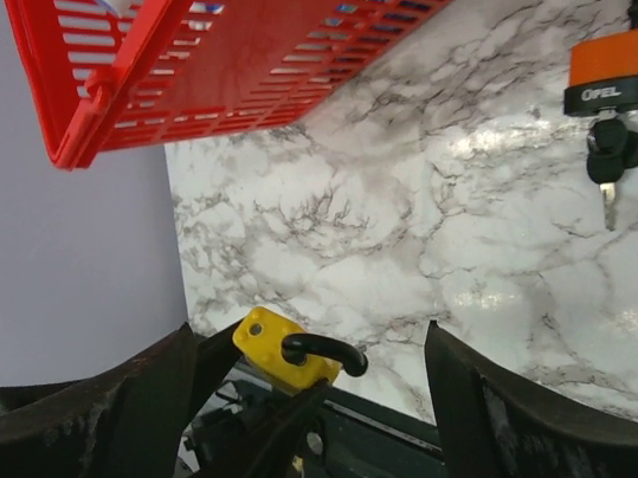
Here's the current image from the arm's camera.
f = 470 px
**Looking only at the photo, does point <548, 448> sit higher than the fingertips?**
no

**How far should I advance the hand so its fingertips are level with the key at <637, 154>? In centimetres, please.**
15.5 cm

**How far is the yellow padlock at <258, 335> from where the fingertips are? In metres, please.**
0.074 m

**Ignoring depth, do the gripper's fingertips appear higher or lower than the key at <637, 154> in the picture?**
lower

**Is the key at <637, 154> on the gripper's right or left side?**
right

